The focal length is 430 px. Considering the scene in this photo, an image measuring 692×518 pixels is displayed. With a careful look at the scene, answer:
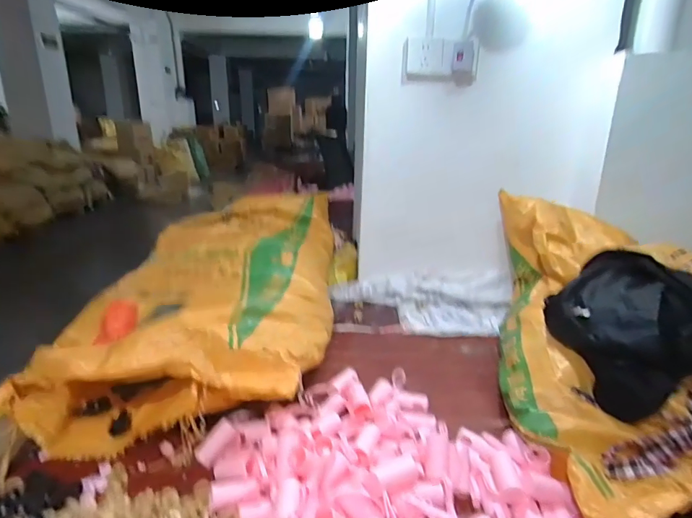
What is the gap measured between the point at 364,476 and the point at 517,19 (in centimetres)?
100.3

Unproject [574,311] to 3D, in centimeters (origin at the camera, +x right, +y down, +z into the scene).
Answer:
(36.0, 8.2, 67.4)

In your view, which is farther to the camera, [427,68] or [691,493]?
[427,68]

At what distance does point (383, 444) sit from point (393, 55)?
2.914 feet

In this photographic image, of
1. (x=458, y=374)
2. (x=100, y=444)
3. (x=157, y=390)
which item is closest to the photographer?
(x=100, y=444)

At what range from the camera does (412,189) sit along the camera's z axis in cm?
119.6

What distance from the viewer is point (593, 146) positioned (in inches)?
40.04

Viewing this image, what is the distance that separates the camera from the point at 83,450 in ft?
2.094

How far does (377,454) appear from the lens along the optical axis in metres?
0.620

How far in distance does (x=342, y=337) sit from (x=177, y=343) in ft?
1.421

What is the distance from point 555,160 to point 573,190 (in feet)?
0.282

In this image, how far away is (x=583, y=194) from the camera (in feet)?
3.490

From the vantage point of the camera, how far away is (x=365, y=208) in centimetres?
120.1

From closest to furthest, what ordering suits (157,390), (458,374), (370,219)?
(157,390) < (458,374) < (370,219)

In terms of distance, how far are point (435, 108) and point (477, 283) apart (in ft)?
1.603

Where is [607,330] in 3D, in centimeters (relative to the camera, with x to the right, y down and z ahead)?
(38.4, 10.4, 62.8)

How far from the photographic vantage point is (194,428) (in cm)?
61.4

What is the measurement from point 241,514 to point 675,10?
1.414 metres

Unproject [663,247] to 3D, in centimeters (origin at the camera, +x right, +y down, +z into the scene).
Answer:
(62.6, -2.2, 84.6)

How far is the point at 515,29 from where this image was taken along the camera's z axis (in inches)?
38.99

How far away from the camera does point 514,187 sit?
1.140 metres

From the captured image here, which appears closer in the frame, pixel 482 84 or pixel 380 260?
pixel 482 84

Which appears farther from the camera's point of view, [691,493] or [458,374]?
[458,374]
